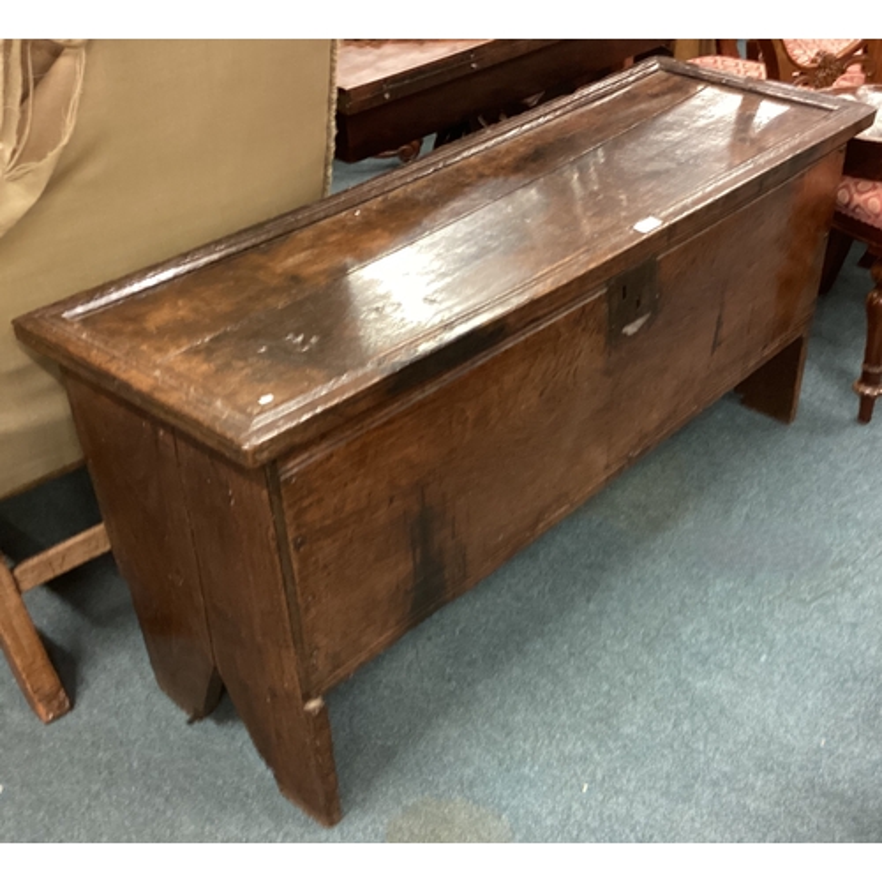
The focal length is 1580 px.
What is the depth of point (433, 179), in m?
2.121
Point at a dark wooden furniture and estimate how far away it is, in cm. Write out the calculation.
Position in the image: (433, 378)
Endpoints: (129, 575), (849, 103)
Span in pixels = √((849 - 129)² + (575 - 103)²) = 861 px
Physical span ≈ 104.8 cm
Distance = focal length · physical span / span in pixels = 1580 · 104.8 / 861 = 192.3 cm
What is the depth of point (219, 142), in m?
1.939
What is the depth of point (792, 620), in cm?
223.4
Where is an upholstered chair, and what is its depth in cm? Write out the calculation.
Position in the image: (794, 60)
Endpoints: (690, 59), (874, 64)
Span in pixels = √((874 - 690)² + (64 - 59)²) = 184 px
Physical span ≈ 33.4 cm
Distance = focal length · physical span / span in pixels = 1580 · 33.4 / 184 = 286.8 cm
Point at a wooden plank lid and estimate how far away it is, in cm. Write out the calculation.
Position in the image: (433, 256)
Endpoints: (101, 383), (849, 101)
Span in pixels = √((849 - 101)² + (383 - 101)²) = 799 px
Physical span ≈ 97.9 cm
Distance = focal length · physical span / span in pixels = 1580 · 97.9 / 799 = 193.6 cm
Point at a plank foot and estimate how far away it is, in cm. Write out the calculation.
Position in the image: (777, 383)
Endpoints: (759, 411), (807, 336)
Span in pixels = √((807 - 759)² + (411 - 336)²) = 89 px
Physical span ≈ 14.7 cm
Distance = focal length · physical span / span in pixels = 1580 · 14.7 / 89 = 261.0 cm
